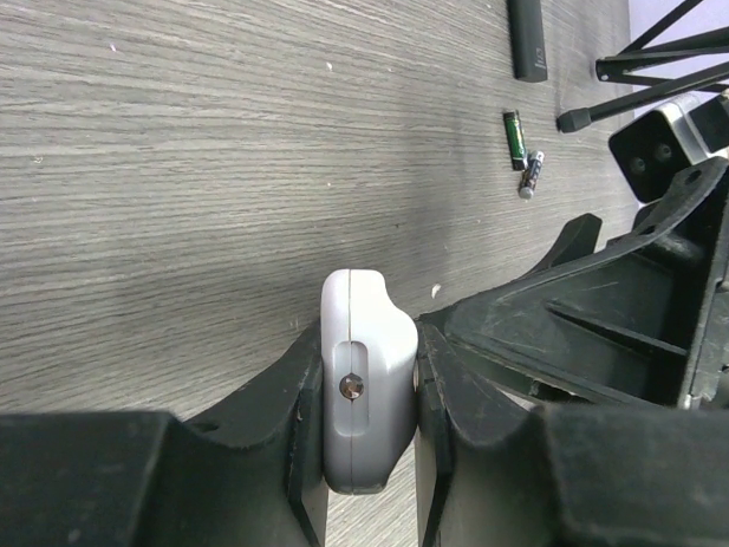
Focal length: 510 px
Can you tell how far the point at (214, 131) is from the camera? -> 7 inches
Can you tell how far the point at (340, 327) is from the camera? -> 4 inches
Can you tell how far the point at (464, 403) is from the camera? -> 3 inches
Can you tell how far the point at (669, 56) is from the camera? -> 18 inches
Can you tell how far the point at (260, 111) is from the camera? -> 8 inches
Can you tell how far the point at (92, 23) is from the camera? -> 6 inches
